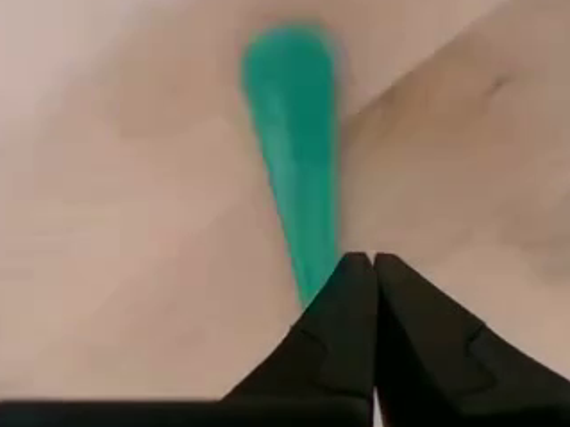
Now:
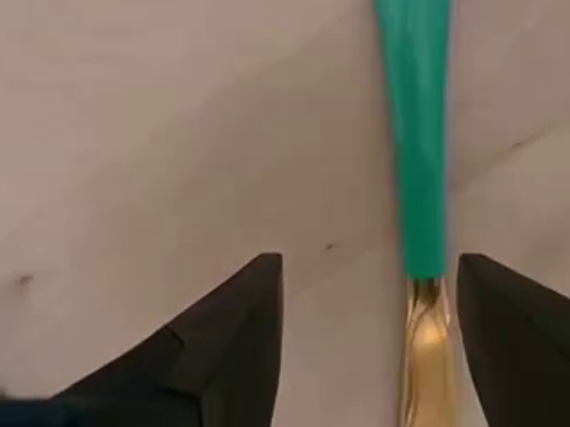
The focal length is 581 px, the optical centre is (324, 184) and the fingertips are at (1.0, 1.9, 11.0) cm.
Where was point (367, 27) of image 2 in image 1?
[266, 201]
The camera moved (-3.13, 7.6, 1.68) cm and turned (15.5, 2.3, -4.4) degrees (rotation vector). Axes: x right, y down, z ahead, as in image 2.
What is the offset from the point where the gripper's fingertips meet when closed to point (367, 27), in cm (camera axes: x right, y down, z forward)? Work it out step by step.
Same point in image 1: (266, 201)
Lens distortion: small
Without the rotation = (266, 201) rotated by (-15.5, -2.3, 4.4) degrees = (232, 358)
Disparity in y = 358 - 27 = 331 px
Pixels from centre = 358 - 184 = 174 px
Depth = (focal length * move down - pixels from centre * move ahead) / disparity = (581 * 7.6 - 174 * 1.68) / 331 = (4415.6 - 292.32) / 331 = 4123.28 / 331 = 12.5 cm
Right of the camera = (x - centre x) * depth / focal length = (367 - 324) * 12.5 / 581 = 0.9 cm
Down from the camera = (y - centre y) * depth / focal length = (27 - 184) * 12.5 / 581 = -3.4 cm
Offset = (right, down, depth) - fingertips = (0.9, -3.4, 12.5) - (1.0, 1.9, 11.0) = (-0.1, -5.3, 1.5) cm
Is that point where the fingertips would close? no
